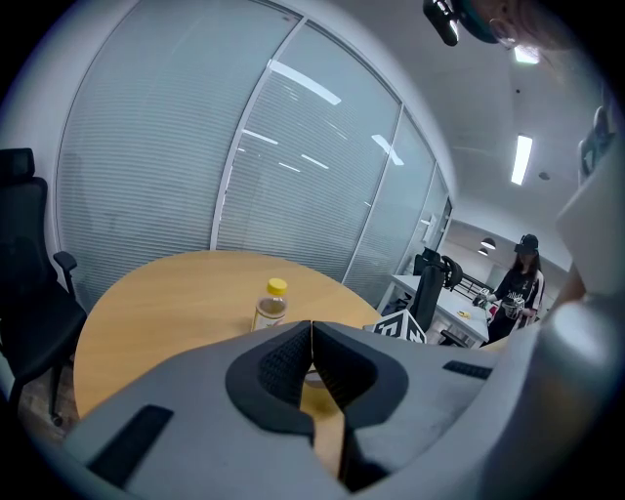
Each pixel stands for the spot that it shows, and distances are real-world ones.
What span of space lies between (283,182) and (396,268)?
6.267 feet

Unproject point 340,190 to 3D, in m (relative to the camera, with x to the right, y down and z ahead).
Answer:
(0.200, -0.424, 0.992)

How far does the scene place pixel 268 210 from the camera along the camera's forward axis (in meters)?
0.811

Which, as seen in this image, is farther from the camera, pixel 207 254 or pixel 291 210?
pixel 291 210

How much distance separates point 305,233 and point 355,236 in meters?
0.502

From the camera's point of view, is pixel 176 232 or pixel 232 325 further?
pixel 176 232

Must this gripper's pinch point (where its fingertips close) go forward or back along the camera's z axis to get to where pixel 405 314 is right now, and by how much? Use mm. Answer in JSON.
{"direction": "forward", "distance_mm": 74}

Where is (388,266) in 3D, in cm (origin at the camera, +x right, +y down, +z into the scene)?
(97.7, 20.0, 176.7)

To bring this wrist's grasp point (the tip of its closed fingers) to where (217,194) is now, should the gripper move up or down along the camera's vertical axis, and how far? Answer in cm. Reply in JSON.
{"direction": "up", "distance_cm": 33.6}

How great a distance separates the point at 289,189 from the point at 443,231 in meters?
3.879

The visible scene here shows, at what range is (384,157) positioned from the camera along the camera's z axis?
41.78 inches

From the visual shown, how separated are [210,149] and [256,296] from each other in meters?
0.706

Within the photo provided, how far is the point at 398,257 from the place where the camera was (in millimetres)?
1837

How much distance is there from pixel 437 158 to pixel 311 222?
2148 mm

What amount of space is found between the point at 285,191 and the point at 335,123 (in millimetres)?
564

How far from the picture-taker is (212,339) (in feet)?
0.911

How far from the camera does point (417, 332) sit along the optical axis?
0.176m

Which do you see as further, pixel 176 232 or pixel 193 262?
pixel 176 232

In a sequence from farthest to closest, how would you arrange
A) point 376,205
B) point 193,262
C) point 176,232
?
1. point 376,205
2. point 176,232
3. point 193,262

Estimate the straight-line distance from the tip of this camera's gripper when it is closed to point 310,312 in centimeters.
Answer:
42.6

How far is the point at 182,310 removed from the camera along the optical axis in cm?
31.2

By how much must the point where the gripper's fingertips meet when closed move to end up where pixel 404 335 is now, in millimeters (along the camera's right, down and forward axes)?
(107, 52, 41)

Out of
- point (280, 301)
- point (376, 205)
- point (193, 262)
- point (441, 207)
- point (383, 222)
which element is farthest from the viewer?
point (441, 207)

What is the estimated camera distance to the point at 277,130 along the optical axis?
0.648 metres

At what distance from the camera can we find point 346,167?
0.937m

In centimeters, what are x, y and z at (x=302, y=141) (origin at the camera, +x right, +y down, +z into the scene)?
(-5.6, -63.0, 73.3)

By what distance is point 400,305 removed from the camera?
232.3 centimetres
